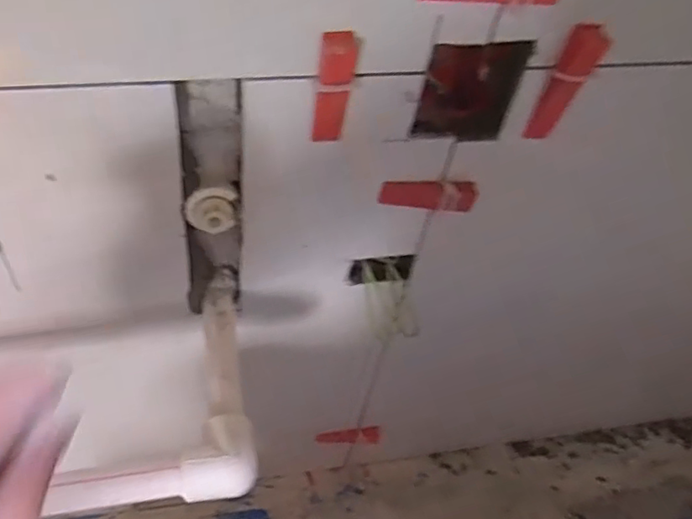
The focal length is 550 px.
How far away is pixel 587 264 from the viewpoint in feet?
3.910

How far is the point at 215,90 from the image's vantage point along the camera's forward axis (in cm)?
34.9

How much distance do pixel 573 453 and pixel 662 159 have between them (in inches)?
19.39

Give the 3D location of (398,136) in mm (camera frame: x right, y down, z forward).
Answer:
(34, -86, 394)

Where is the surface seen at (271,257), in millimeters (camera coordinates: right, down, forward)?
(-62, -2, 443)

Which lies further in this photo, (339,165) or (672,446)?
(672,446)

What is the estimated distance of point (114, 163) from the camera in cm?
34.7

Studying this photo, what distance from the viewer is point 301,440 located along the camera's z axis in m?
0.776

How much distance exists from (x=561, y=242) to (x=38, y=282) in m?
1.080

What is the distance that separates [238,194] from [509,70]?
20.2 cm

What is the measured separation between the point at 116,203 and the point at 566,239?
1.048 meters

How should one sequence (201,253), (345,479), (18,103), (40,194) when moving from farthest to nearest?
(345,479) > (201,253) > (40,194) > (18,103)

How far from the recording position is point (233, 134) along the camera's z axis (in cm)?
37.7

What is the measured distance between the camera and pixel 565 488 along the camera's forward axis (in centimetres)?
80.6

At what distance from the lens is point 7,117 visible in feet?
1.011

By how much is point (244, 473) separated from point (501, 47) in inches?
13.02

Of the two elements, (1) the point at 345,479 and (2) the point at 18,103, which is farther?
(1) the point at 345,479

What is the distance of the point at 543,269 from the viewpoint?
1.283m

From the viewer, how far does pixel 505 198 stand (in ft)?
4.417

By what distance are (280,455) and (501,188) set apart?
0.853 m

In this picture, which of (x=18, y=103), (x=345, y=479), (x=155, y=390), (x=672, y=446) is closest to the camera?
(x=18, y=103)

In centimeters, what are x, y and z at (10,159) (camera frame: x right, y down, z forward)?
(-21.3, -6.4, 32.4)
